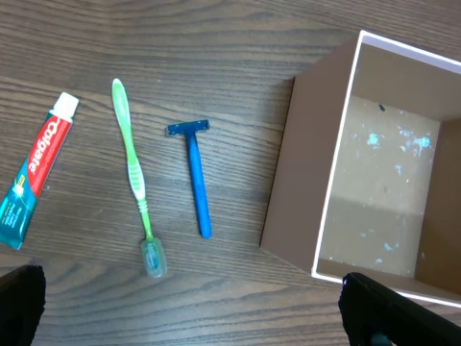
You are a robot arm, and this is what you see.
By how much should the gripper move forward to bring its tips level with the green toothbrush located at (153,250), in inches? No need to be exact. 6 inches
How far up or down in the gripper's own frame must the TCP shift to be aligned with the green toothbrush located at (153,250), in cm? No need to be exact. down: 11 centimeters
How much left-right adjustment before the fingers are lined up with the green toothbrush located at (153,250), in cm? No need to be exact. left: 3 centimeters
